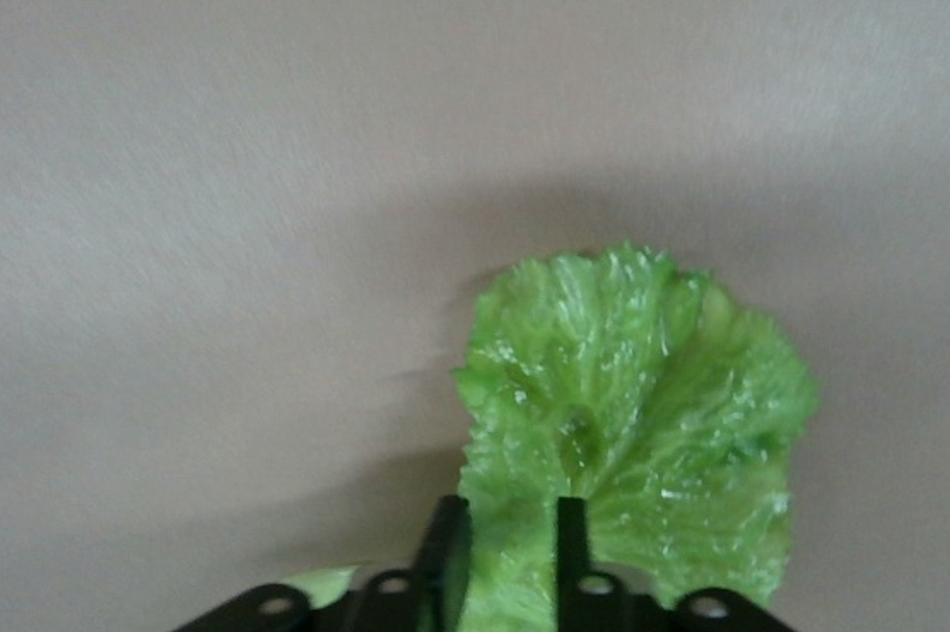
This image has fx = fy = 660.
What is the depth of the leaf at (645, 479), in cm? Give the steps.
Real size ~ 9.5 cm
Edges: (461, 468), (788, 489)
Size in the image = sqrt((788 - 461)**2 + (489 - 468)**2) = 328 px
Distance = focal length * real size / size in the image = 660 * 9.5 / 328 = 19.1 cm
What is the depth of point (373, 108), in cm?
17.7
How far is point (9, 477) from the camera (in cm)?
17.5
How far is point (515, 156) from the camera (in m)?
0.18
